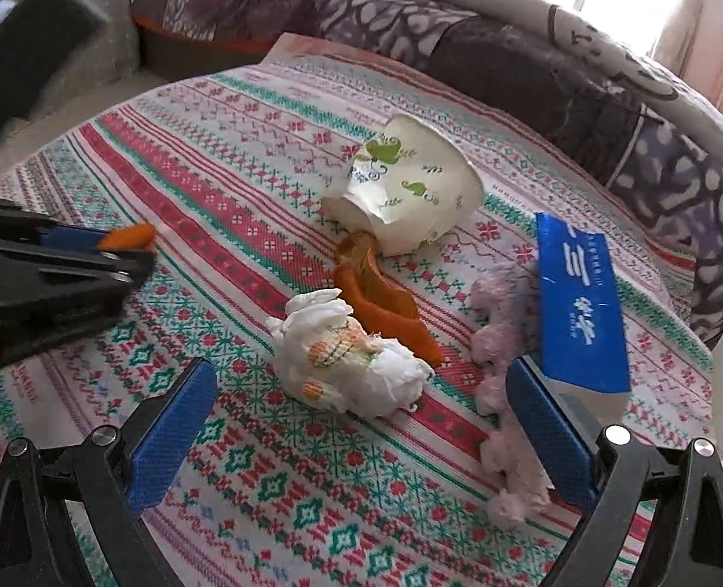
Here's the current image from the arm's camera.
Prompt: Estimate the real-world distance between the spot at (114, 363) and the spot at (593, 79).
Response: 51.4 centimeters

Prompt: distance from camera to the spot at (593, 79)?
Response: 30.0 centimeters

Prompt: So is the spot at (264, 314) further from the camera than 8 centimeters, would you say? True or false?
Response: true

